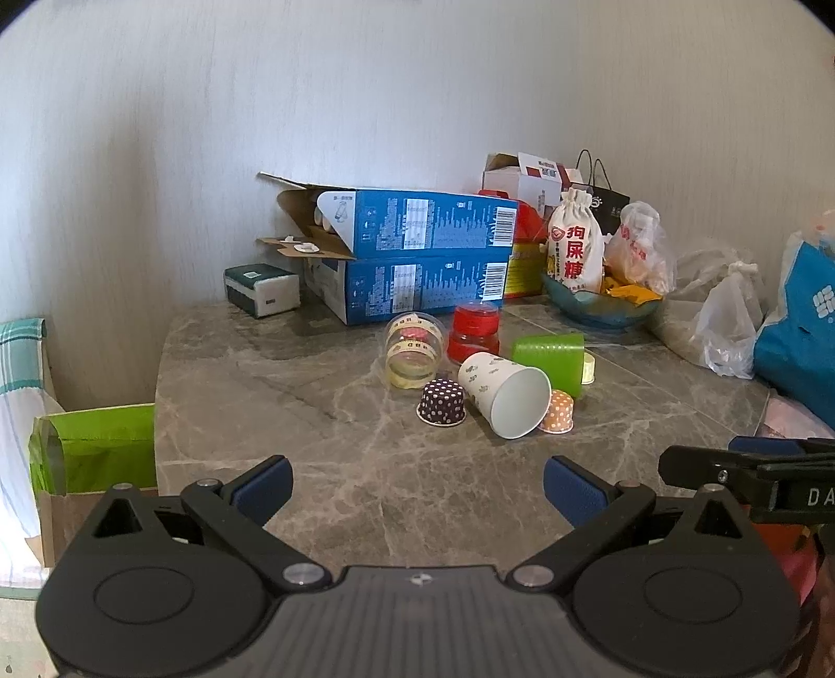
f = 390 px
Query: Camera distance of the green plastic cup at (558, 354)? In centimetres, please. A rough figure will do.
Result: 40 cm.
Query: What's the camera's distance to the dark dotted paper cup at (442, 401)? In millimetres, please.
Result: 366 mm.
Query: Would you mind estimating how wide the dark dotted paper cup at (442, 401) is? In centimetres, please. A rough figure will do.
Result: 4 cm.
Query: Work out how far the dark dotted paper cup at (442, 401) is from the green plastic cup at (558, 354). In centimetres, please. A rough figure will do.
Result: 14 cm.
